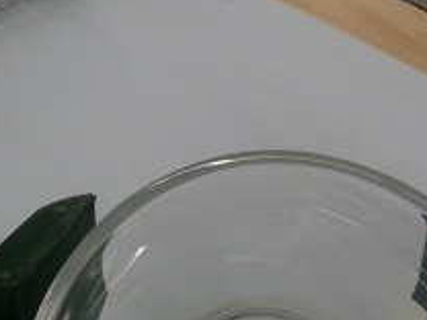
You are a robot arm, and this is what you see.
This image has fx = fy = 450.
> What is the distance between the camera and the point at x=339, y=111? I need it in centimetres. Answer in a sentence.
The point at x=339, y=111 is at a depth of 22.3 centimetres.
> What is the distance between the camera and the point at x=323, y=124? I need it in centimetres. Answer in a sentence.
The point at x=323, y=124 is at a depth of 21.8 centimetres.
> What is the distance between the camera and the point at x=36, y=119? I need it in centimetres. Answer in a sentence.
The point at x=36, y=119 is at a depth of 21.8 centimetres.
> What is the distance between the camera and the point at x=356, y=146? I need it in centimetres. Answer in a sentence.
The point at x=356, y=146 is at a depth of 20.9 centimetres.
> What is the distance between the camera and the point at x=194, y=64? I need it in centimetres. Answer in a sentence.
The point at x=194, y=64 is at a depth of 24.3 centimetres.
